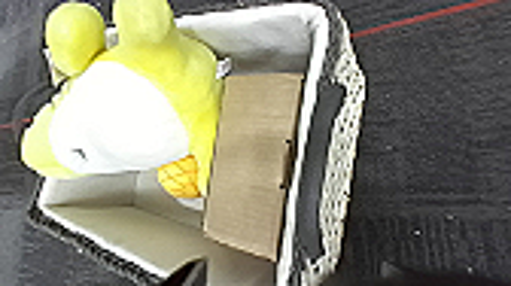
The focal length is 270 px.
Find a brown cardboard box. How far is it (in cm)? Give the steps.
Pixel: (263, 98)
Edges: (239, 248), (266, 74)
Apparent span = √((266 − 239)² + (248 − 74)²) = 176 px
Physical span ≈ 16.1 cm
Distance = focal length × physical span ÷ apparent span = 270 × 16.1 ÷ 176 = 24.7 cm
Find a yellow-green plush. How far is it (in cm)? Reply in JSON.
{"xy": [132, 120], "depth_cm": 26.7}
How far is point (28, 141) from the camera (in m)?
0.312
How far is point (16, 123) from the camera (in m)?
0.392
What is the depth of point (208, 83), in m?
0.279
